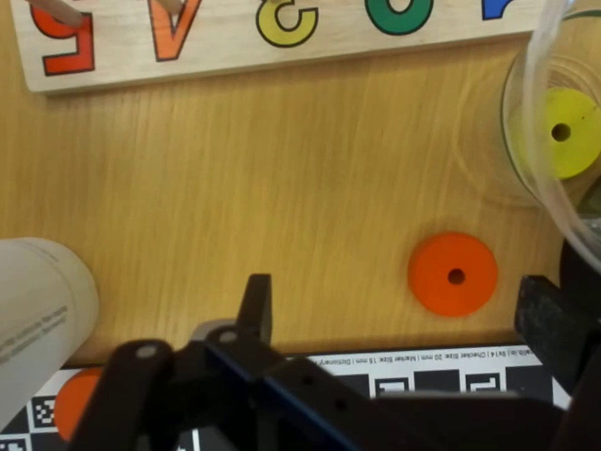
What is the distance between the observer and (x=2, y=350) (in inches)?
5.59

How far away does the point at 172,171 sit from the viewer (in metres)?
0.21

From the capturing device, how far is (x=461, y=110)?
195 millimetres

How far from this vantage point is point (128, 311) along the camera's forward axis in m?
0.22

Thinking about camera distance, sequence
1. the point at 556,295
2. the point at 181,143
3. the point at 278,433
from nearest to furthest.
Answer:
the point at 278,433, the point at 556,295, the point at 181,143

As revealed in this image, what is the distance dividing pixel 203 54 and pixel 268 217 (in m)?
0.07

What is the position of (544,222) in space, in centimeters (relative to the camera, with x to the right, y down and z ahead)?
(10.7, -0.1, 19.9)

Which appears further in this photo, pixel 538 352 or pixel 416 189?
pixel 416 189

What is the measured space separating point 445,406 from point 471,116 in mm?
140

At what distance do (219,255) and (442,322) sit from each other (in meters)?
0.11

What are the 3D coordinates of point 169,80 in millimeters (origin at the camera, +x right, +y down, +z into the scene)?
(-56, -63, 200)

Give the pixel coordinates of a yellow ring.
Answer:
[577, 134]

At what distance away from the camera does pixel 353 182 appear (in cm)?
20.2

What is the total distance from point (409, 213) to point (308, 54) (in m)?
0.08

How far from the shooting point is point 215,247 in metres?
0.21

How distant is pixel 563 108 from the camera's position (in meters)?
0.18

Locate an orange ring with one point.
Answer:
[451,274]

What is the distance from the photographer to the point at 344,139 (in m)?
0.20

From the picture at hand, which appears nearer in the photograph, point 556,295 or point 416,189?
point 556,295
